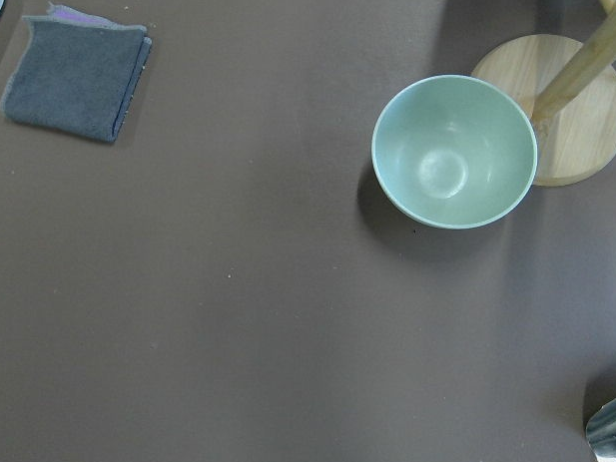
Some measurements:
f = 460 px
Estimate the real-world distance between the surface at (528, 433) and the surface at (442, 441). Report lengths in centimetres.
7.2 centimetres
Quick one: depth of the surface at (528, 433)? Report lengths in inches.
15.2 inches
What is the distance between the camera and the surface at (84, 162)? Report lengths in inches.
18.1 inches
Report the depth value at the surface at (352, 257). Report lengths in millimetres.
424 millimetres
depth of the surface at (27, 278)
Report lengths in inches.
17.3 inches
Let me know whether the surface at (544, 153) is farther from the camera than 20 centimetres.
yes
